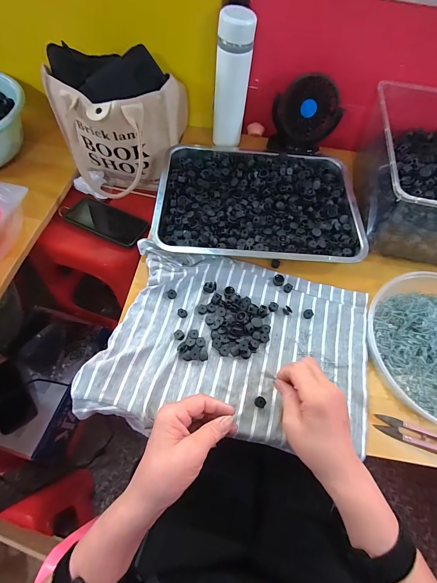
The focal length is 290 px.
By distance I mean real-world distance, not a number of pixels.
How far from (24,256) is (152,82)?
375mm

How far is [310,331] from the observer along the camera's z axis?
42.9cm

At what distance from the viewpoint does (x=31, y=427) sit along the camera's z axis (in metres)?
0.66

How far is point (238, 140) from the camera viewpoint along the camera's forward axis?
0.61m

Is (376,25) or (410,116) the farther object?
(410,116)

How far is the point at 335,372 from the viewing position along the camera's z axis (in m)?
0.40

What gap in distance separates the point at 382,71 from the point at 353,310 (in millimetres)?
452

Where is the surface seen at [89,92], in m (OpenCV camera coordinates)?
(-0.210, -0.324, 0.472)

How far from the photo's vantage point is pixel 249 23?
1.475ft

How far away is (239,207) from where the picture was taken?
50.6cm

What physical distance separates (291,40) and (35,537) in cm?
99.6

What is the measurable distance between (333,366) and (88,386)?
0.33 metres

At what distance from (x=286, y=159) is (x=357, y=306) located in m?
0.31

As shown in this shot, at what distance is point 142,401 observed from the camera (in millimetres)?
372

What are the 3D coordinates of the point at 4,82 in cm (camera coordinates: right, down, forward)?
(-43.2, -42.1, 58.4)

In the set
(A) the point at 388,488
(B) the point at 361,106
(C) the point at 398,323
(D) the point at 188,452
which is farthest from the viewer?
(A) the point at 388,488

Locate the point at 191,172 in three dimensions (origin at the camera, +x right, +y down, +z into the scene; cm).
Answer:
(-5.0, -21.8, 53.2)

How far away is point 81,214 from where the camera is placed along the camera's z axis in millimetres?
628

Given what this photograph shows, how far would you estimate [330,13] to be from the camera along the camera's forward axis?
1.597ft

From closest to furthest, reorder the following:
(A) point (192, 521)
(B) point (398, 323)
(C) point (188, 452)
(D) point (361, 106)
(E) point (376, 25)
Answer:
(C) point (188, 452) → (A) point (192, 521) → (B) point (398, 323) → (E) point (376, 25) → (D) point (361, 106)

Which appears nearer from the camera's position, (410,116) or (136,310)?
(136,310)

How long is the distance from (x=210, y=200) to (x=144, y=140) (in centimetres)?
16.7

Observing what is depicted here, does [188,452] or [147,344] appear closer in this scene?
[188,452]
